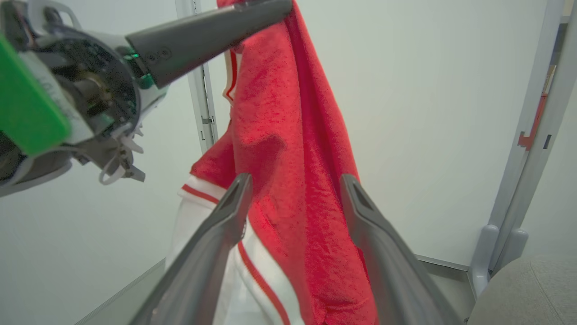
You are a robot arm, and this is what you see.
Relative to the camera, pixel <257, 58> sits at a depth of 0.121 m.
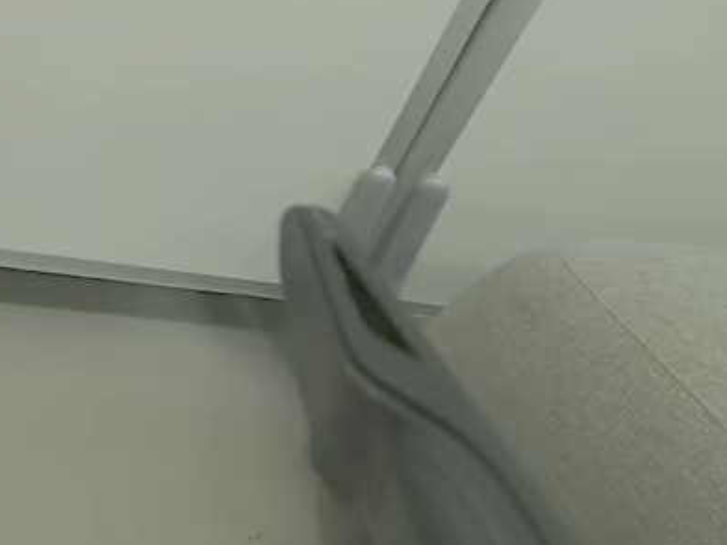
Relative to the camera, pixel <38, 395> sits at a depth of 0.780 m.
